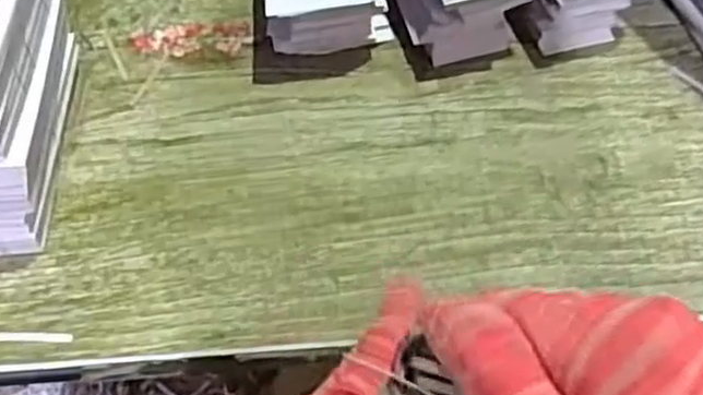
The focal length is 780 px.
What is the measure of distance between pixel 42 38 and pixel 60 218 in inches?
3.22

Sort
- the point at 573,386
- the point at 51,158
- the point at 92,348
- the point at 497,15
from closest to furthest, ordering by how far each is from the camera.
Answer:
the point at 573,386 → the point at 92,348 → the point at 51,158 → the point at 497,15

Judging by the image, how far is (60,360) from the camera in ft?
1.040

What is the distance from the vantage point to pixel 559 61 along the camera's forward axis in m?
0.401

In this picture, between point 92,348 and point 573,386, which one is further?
point 92,348

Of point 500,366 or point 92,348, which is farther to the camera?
point 92,348

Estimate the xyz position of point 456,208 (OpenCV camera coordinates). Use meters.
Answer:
(0.046, 0.004, 0.352)

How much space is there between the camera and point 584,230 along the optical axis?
13.47 inches

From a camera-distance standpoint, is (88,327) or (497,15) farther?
(497,15)

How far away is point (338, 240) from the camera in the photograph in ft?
1.126

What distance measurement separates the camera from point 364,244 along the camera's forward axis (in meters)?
0.342

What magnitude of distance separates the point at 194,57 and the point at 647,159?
0.229m

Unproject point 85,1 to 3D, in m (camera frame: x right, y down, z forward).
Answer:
(-0.154, -0.113, 0.435)

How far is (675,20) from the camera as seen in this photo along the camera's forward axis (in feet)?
1.349

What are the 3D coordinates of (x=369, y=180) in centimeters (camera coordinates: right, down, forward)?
(0.8, -0.8, 36.1)

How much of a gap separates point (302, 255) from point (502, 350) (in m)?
0.135

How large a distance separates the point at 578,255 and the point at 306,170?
124 mm

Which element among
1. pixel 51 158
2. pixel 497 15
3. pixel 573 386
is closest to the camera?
pixel 573 386

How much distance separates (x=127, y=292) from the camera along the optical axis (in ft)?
1.087

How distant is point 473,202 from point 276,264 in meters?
0.092

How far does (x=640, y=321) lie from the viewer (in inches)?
8.47

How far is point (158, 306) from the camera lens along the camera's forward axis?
327mm

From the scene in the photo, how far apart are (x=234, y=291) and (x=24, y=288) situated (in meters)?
0.090
